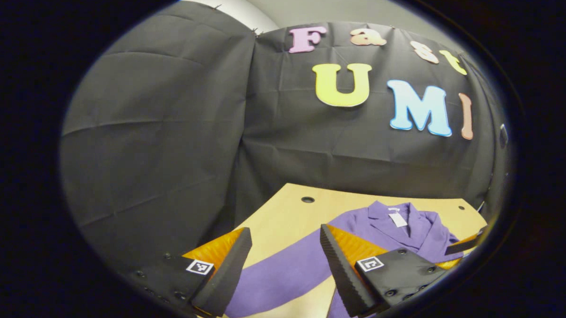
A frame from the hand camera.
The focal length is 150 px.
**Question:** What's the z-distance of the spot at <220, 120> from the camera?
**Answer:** Around 93 centimetres.

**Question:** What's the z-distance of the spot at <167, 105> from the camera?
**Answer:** Around 59 centimetres.

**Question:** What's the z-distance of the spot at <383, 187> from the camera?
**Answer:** Around 70 centimetres.

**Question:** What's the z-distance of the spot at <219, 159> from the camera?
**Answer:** Around 98 centimetres.

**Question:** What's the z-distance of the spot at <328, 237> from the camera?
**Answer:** Around 11 centimetres.

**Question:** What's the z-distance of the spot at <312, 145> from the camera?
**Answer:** Around 89 centimetres.

